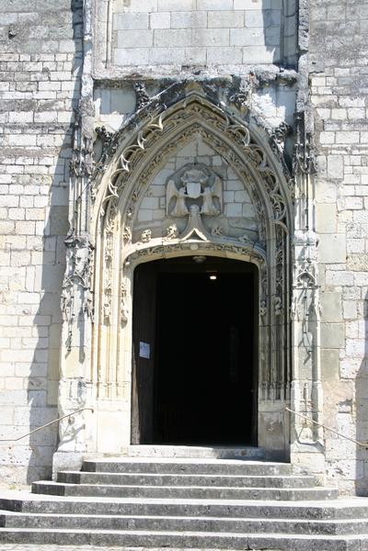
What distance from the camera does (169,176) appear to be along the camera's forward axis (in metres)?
12.2

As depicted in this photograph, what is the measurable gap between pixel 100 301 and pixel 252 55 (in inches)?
144

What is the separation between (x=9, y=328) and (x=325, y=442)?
405 cm

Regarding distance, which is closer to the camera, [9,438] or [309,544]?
[309,544]

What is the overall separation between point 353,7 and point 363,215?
263cm

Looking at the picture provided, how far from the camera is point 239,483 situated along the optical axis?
10047 millimetres

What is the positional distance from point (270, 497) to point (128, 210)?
417 centimetres

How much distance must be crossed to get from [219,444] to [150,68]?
4982 millimetres

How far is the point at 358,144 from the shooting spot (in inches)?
461

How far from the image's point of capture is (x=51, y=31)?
1230 cm

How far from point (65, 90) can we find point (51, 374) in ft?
11.8

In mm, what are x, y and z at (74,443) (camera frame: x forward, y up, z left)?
(11117, -1949, 1276)

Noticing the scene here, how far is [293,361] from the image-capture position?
1107 centimetres

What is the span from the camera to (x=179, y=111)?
1196 cm

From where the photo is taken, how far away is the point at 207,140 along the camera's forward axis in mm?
12180

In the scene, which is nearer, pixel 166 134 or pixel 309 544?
pixel 309 544

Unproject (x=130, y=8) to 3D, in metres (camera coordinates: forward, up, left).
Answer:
(12.47, 3.48, 0.70)

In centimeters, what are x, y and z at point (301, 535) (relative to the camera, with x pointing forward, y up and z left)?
(888, -242, -109)

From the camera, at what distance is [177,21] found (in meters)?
12.4

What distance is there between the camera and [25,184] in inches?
474

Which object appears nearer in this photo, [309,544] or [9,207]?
[309,544]
